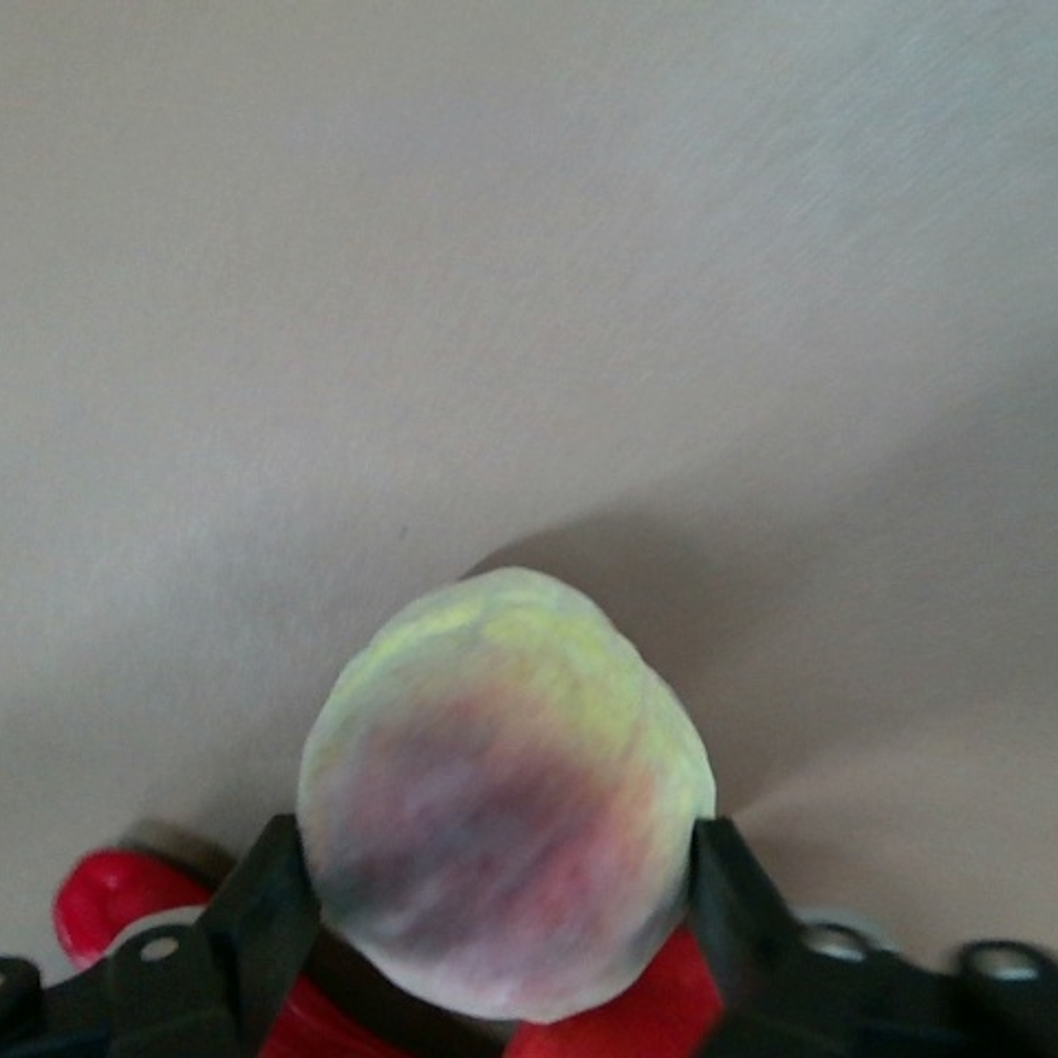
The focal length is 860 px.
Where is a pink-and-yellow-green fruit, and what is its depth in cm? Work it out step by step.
Pixel: (505, 783)
Edges: (352, 661), (658, 947)
Apparent size = sqrt((658 - 352)^2 + (947 - 661)^2) = 419 px
Real size: about 7.0 cm
Distance = focal length * real size / apparent size = 860 * 7.0 / 419 = 14.4 cm
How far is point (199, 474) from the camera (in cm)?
19.0
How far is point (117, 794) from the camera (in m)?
0.21
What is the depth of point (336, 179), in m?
0.18
